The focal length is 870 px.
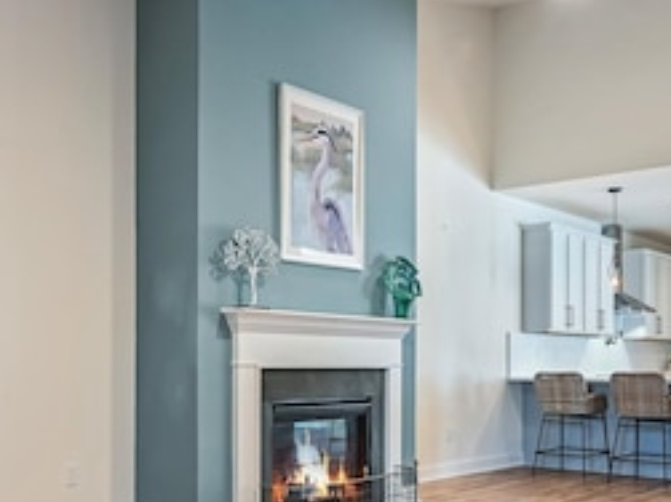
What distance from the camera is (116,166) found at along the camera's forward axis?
17.2ft

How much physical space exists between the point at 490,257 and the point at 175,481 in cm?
412

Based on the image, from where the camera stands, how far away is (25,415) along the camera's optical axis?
4.69m

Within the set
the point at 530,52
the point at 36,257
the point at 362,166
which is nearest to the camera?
the point at 36,257

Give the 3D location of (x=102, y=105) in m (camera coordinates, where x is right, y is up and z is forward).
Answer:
(-1.32, 0.81, 5.22)

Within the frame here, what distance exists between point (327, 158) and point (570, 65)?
3093 mm

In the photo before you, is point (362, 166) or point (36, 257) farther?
point (362, 166)

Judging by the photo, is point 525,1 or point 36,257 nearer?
point 36,257

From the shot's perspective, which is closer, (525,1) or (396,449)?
(396,449)

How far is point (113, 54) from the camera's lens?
5296 millimetres

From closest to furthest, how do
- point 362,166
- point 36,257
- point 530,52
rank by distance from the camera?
point 36,257 < point 362,166 < point 530,52

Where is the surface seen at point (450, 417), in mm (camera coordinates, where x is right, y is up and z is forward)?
(999, -1453, 7400)

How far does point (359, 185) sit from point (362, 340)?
999 mm

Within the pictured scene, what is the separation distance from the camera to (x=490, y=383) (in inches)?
310

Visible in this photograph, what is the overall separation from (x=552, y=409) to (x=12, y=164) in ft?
16.2

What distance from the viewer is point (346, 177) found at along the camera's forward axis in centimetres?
562

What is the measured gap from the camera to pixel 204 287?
4870mm

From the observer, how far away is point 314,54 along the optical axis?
5.54 metres

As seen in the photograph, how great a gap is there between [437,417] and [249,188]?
3.09 m

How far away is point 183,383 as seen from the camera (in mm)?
4854

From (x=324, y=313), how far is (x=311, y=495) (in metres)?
1.12

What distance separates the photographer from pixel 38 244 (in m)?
4.86

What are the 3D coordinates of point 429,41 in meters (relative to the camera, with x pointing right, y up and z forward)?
(0.80, 1.73, 7.57)
